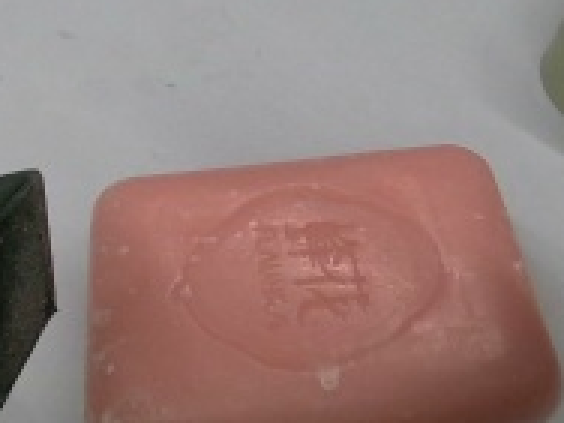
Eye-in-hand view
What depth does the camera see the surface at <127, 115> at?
Approx. 16.5 centimetres
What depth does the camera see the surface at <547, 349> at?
Approx. 11.0 centimetres
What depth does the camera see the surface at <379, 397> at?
Approx. 10.4 centimetres
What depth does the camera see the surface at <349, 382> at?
Approx. 10.4 centimetres
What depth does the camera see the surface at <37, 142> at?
Approx. 16.1 centimetres
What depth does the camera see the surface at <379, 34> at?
Approx. 17.9 centimetres
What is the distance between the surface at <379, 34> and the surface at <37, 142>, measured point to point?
Approx. 9.5 centimetres
